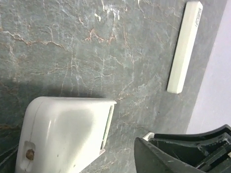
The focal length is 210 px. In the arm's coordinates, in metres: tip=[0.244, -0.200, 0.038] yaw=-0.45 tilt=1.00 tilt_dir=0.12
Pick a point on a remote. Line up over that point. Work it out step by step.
Remote: at (64, 141)
Spot straight below the gripper: (82, 143)
Offset right in the picture ≈ -0.027 m
Offset up in the picture ≈ 0.018 m
Picture right, in the arm's axes = (cos(yaw), sin(yaw)) = (cos(-0.45), sin(-0.45)) = (0.900, -0.435)
Picture up, in the arm's axes = (-sin(yaw), cos(yaw)) = (0.435, 0.900)
Move = offset right * picture right + offset up * picture up = -0.027 * (0.900, -0.435) + 0.018 * (0.435, 0.900) = (-0.016, 0.028) m
Goal = tip + move = (0.244, -0.200) + (-0.016, 0.028) = (0.228, -0.172) m
Distance to move = sqrt((-0.016)^2 + 0.028^2) = 0.032 m
Already lined up (within 0.02 m)? 0.032 >= 0.02, so no
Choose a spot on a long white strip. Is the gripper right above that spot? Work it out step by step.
Long white strip: at (184, 48)
Spot straight below the gripper: (82, 143)
Offset right in the picture ≈ 0.293 m
Offset up in the picture ≈ 0.040 m
Picture right, in the arm's axes = (cos(yaw), sin(yaw)) = (cos(-0.45), sin(-0.45)) = (0.900, -0.435)
Picture up, in the arm's axes = (-sin(yaw), cos(yaw)) = (0.435, 0.900)
Move = offset right * picture right + offset up * picture up = 0.293 * (0.900, -0.435) + 0.040 * (0.435, 0.900) = (0.281, -0.091) m
Goal = tip + move = (0.244, -0.200) + (0.281, -0.091) = (0.525, -0.291) m
Distance to move = sqrt(0.281^2 + (-0.091)^2) = 0.295 m
Lined up (within 0.02 m)? 0.295 >= 0.02, so no
